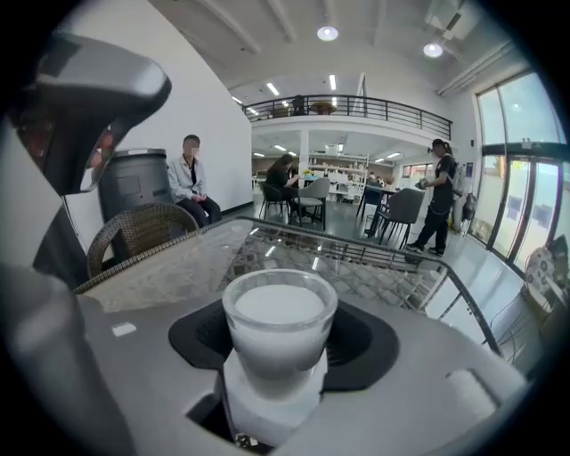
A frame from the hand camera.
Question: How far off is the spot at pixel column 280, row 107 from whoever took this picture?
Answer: 3.64 m

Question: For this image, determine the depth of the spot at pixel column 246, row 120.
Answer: 2.36 m

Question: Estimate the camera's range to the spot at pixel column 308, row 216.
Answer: 2.39 m

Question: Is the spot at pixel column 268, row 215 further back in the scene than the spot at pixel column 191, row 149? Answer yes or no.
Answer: yes

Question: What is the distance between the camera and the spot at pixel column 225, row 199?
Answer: 2.30 m

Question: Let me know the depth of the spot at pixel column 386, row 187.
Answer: 1.86 m

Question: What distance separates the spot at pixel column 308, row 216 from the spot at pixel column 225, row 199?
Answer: 1.53 m

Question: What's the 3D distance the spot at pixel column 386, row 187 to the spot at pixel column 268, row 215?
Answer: 2.15 m

